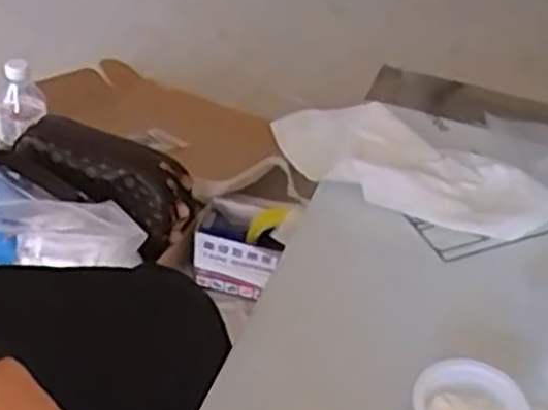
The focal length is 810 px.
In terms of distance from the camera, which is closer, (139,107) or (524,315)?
(524,315)

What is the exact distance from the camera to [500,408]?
1.322 ft

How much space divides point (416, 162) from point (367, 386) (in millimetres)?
159

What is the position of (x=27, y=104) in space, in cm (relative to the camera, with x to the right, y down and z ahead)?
(-35.0, -14.3, 113.7)

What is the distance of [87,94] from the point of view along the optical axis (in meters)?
1.41

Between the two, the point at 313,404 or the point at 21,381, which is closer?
the point at 21,381

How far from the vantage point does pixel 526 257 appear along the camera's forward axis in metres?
0.52

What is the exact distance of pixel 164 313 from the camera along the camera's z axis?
453 millimetres

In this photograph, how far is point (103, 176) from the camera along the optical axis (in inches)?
40.29

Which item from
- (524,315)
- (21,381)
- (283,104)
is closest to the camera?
(21,381)

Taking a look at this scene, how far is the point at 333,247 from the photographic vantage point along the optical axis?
1.896ft

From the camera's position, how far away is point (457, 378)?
41.4cm

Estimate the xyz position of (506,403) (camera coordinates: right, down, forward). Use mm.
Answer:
(113, 97, 405)

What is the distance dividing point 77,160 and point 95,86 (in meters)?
0.42

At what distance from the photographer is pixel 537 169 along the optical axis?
0.57 meters

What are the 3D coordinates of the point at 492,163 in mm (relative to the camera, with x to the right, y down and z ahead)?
(153, -29, 573)

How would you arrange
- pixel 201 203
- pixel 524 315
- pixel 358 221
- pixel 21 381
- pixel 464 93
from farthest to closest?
pixel 201 203, pixel 464 93, pixel 358 221, pixel 524 315, pixel 21 381

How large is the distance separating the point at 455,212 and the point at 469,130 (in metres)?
0.11

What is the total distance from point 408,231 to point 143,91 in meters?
0.97

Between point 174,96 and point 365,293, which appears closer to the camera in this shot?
point 365,293

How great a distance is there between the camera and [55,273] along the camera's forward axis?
43.7 cm

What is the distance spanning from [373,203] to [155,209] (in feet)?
1.67

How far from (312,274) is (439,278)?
0.10 m
